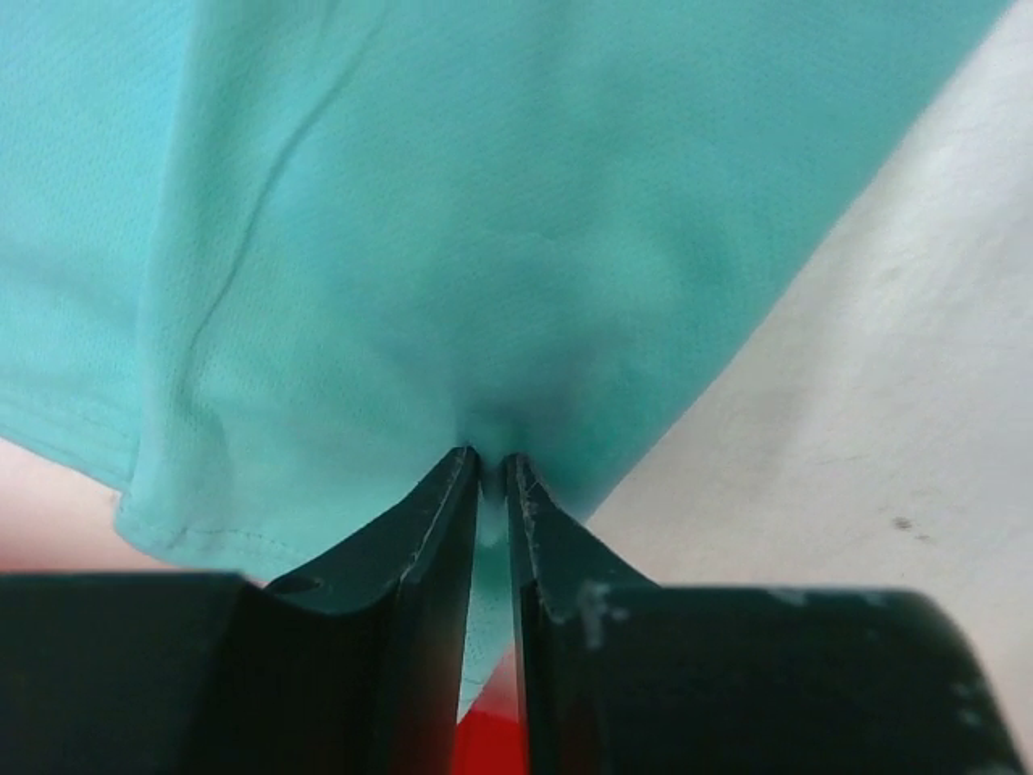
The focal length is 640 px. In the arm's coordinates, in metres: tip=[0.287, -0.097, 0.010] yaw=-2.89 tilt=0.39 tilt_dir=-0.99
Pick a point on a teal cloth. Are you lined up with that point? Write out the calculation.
Teal cloth: at (325, 242)
Spot straight below the gripper: (491, 467)
Gap right in the image ≈ -0.034 m
Gap up in the image ≈ 0.051 m
Image right, in the arm's axes = (cos(yaw), sin(yaw)) = (cos(-2.89), sin(-2.89)) = (-0.969, -0.249)
Image up, in the arm's axes = (-sin(yaw), cos(yaw)) = (0.249, -0.969)
Move = gap right × image right + gap up × image up = -0.034 × (-0.969, -0.249) + 0.051 × (0.249, -0.969) = (0.046, -0.041) m
Goal = tip + move = (0.287, -0.097) + (0.046, -0.041) = (0.333, -0.138) m
Distance to move = √(0.046² + (-0.041)²) = 0.062 m
Lined up (within 0.02 m)? 0.062 ≥ 0.02, so no
